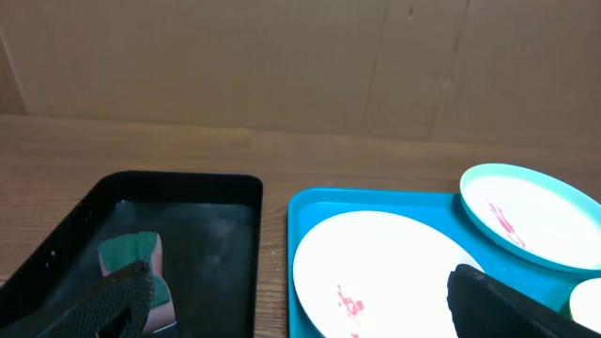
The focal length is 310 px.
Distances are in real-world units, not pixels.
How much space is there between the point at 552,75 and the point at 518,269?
18.33 inches

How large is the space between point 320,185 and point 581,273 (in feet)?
1.034

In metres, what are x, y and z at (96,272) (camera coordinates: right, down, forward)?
(-0.194, 0.097, 0.283)

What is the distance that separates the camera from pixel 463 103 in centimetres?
61.2

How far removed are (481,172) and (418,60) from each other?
0.803ft

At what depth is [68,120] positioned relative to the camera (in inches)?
22.62

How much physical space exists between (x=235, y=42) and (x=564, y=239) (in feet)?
1.864

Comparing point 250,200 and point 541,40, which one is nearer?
point 250,200

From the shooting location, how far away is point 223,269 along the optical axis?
0.297 meters

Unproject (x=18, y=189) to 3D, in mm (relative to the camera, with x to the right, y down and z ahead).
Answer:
(-361, 25, 383)

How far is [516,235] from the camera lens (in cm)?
36.9

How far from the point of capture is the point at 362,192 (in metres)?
0.416

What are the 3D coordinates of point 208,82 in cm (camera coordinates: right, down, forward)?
(-17.8, -16.5, 57.4)

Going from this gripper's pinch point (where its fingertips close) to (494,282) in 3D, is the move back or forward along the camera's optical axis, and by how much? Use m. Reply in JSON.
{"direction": "back", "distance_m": 0.018}

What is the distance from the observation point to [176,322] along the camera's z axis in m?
0.244

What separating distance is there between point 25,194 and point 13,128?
0.248 m

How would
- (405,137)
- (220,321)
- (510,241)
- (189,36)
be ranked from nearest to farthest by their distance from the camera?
(220,321), (510,241), (189,36), (405,137)

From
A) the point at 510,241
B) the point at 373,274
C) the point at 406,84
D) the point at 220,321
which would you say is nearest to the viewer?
the point at 220,321

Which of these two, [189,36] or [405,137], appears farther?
[405,137]

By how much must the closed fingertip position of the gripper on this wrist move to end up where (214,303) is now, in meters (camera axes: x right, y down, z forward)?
(-0.076, 0.083, 0.170)

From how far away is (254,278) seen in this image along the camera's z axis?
0.279 meters

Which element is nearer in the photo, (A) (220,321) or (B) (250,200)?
(A) (220,321)

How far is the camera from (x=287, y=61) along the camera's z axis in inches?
22.08

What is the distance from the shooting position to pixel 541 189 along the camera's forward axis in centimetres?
44.0

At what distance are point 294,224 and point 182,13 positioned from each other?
415 millimetres

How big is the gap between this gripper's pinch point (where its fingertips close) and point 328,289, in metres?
0.202

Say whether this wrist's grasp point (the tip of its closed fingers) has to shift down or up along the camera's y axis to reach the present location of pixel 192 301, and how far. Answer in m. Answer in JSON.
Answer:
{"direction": "down", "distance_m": 0.082}
